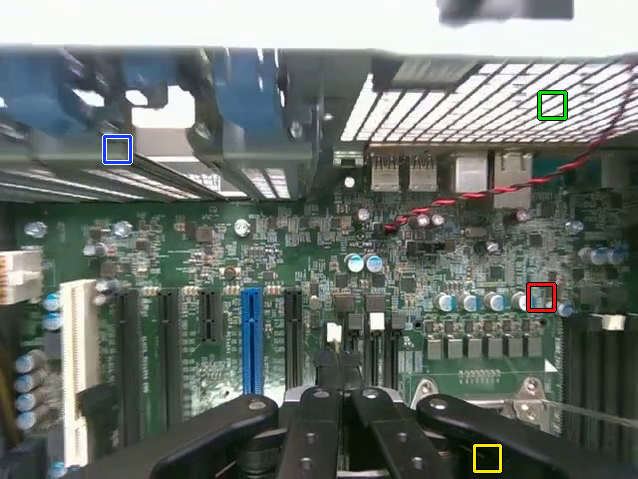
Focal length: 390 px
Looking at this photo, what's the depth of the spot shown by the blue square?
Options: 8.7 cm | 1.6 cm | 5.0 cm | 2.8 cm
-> 8.7 cm
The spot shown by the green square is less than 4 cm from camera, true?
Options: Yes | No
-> No
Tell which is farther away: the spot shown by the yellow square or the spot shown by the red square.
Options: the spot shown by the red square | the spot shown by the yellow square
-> the spot shown by the red square
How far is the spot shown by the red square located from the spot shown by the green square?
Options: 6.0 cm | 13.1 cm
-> 13.1 cm
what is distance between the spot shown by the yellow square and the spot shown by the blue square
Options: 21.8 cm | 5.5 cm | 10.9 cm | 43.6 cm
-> 10.9 cm
